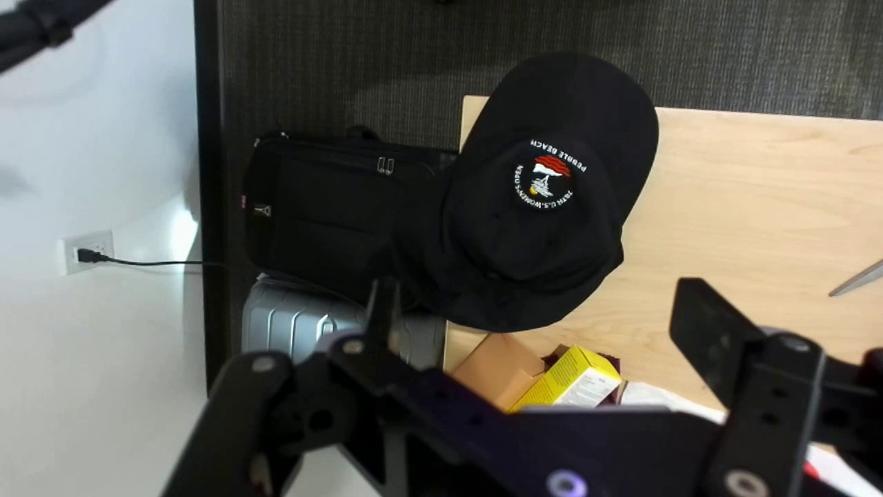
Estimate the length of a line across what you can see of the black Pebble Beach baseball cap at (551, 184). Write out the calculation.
Actual span ≈ 26.2 cm
Endpoints: (452, 320), (630, 77)
Span in the image = sqrt((630 - 452)^2 + (320 - 77)^2) = 301 px
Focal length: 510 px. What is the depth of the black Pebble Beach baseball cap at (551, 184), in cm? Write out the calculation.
Depth = focal length * actual span / span in the image = 510 * 26.2 / 301 = 44.4 cm
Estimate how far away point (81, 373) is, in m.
1.009
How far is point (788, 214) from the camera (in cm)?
46.6
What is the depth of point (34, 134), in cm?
86.4
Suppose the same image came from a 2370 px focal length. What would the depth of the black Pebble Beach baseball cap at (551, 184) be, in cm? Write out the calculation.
Depth = focal length * actual span / span in the image = 2370 * 26.2 / 301 = 206.3 cm
